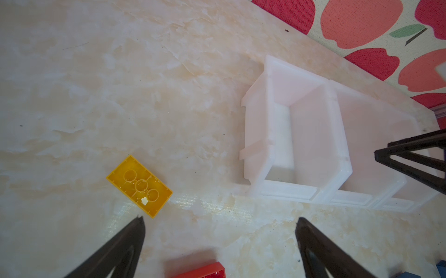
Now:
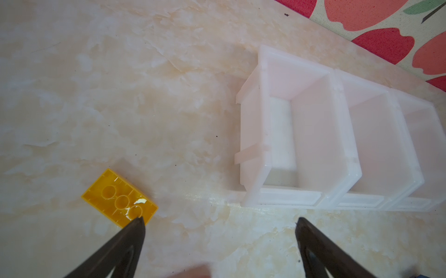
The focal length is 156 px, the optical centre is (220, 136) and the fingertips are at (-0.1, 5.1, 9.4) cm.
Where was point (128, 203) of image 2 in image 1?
[147, 187]
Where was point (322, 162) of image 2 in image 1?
[317, 160]
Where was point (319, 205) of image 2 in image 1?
[314, 199]
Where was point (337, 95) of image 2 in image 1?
[331, 102]
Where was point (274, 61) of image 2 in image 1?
[278, 70]
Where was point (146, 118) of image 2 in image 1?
[162, 114]
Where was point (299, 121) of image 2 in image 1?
[298, 125]
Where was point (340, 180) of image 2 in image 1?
[333, 176]
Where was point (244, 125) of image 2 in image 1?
[249, 125]
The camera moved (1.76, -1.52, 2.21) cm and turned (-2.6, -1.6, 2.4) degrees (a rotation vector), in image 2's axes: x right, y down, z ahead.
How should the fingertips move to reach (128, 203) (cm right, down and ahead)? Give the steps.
Match in image 1: (147, 187)
Lens distortion: small
With the camera's turn undone = (147, 187) rotated by (2.6, 1.6, -2.4) degrees = (155, 182)
Parallax in x = 155 - 128 = 27 px
Pixels from centre = 155 - 220 = -65 px
Depth = (focal length × move right - pixels from centre × move ahead) / parallax = (156 × 1.76 - (-65) × 2.21) / 27 = (274.56 - (-143.65)) / 27 = 418.21 / 27 = 15.5 cm
Right of the camera ≈ -9.1 cm
Down from the camera ≈ 6.3 cm
Offset = (right, down, depth) - fingertips = (-9.1, 6.3, 15.5) - (-0.1, 5.1, 9.4) = (-9.0, 1.2, 6.1) cm
If I closed now, would that point be between the fingertips? no
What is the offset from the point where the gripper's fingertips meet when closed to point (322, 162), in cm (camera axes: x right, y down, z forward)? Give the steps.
Match in image 1: (317, 160)
Lens distortion: small
With the camera's turn undone = (317, 160) rotated by (2.6, 1.6, -2.4) degrees = (323, 149)
Parallax in y = 149 - 162 = -13 px
Pixels from centre = 149 - 136 = 13 px
Depth = (focal length × move down - pixels from centre × move ahead) / parallax = (156 × (-1.52) - 13 × 2.21) / (-13) = (-237.12 - 28.73) / (-13) = -265.85 / (-13) = 20.5 cm
Right of the camera ≈ 13.4 cm
Down from the camera ≈ 3.2 cm
Offset = (right, down, depth) - fingertips = (13.4, 3.2, 20.5) - (-0.1, 5.1, 9.4) = (13.5, -1.9, 11.1) cm
If I closed now, would that point be between the fingertips? no
